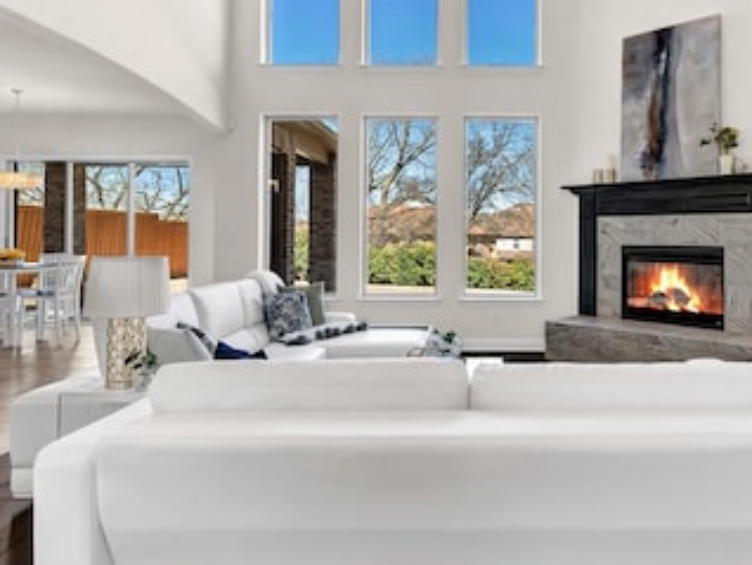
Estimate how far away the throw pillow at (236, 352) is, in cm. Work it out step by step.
Edge pixels: (212, 351), (265, 351)
True size ≈ 25.2 cm
Size in pixels = 265 - 212 = 53 px
Focal length ≈ 730 px
Distance = focal length · true size / size in pixels = 730 · 25.2 / 53 = 347.1 cm
